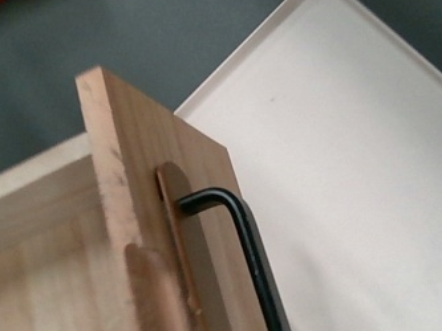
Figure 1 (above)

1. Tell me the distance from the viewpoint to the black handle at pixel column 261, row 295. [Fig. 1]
7.8 inches
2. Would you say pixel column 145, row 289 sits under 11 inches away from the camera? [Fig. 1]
yes
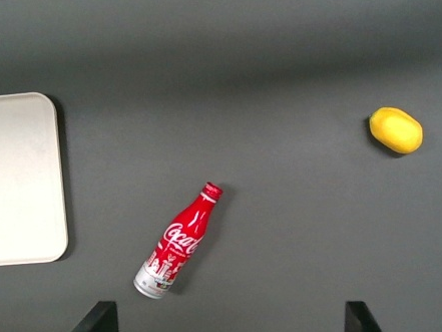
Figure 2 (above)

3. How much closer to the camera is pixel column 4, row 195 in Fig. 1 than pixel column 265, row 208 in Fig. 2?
12.1 inches
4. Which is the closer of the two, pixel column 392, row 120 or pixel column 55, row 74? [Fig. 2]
pixel column 392, row 120
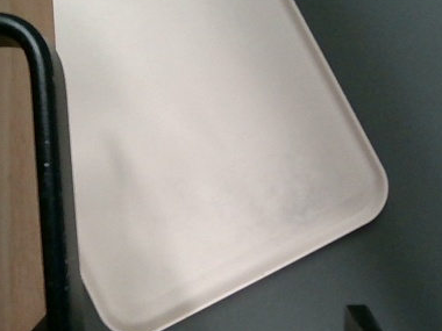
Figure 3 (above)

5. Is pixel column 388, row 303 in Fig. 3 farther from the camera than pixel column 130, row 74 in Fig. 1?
no
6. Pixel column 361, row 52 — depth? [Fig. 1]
20.0 inches
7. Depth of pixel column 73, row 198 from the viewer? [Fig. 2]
24.9 inches
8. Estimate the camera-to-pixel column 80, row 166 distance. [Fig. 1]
10.8 inches
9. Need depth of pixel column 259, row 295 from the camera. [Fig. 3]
15.3 inches
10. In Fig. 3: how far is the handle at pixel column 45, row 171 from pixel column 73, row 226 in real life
0.7 inches
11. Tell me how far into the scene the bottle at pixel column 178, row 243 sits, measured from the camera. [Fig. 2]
22.0 inches
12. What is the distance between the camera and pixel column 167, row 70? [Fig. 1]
23.7 inches
